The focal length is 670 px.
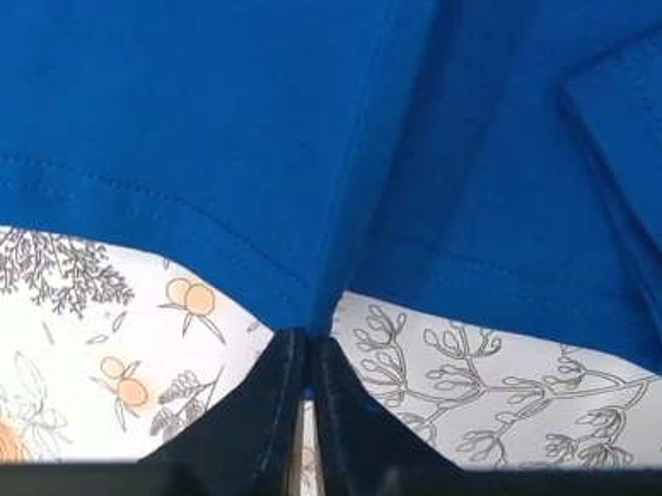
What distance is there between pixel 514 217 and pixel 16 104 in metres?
0.128

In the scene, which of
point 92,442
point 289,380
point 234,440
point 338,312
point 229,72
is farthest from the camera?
point 92,442

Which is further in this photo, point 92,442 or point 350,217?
point 92,442

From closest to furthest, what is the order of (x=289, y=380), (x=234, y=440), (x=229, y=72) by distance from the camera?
1. (x=234, y=440)
2. (x=289, y=380)
3. (x=229, y=72)

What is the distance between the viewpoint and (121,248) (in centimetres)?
19.2

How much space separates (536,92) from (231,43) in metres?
0.070

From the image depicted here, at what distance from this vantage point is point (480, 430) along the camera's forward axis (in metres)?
0.203

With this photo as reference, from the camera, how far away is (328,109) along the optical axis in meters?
0.159

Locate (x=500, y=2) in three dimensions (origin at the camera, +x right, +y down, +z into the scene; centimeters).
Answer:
(3.6, -5.2, 14.4)

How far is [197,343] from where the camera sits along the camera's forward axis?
204 millimetres

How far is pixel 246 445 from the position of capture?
3.26 inches

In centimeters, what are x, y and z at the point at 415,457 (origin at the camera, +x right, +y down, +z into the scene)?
(1.0, 2.5, 8.0)

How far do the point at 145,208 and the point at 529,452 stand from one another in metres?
0.135

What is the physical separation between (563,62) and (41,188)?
134mm

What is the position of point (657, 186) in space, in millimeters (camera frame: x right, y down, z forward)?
(70, -13, 145)

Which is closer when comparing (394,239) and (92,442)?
(394,239)

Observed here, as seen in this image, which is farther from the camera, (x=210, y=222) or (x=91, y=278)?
(x=91, y=278)

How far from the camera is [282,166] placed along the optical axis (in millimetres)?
167

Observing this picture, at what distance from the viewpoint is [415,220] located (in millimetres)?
169

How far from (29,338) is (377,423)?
0.161 m

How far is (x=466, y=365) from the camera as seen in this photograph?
0.193 metres

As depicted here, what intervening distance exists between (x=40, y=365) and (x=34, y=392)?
0.044 ft

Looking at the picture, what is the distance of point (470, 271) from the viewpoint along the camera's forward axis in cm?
17.2
